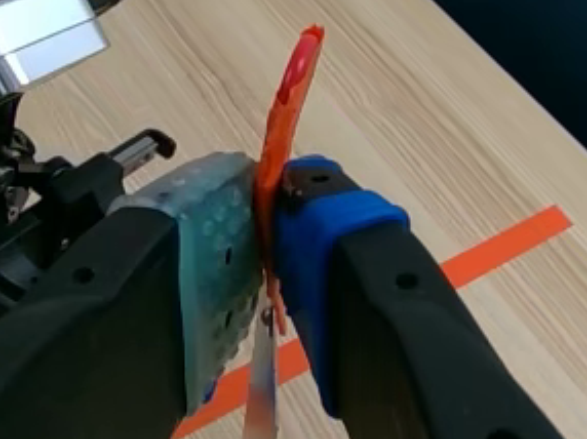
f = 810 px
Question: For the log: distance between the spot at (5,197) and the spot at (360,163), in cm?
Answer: 31.4

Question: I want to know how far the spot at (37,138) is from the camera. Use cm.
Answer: 51.9

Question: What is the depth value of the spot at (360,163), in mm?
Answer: 546

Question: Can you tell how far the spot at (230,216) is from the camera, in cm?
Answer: 12.0

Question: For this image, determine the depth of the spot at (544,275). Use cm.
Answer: 51.0

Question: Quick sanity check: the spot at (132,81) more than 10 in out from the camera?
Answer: Yes.

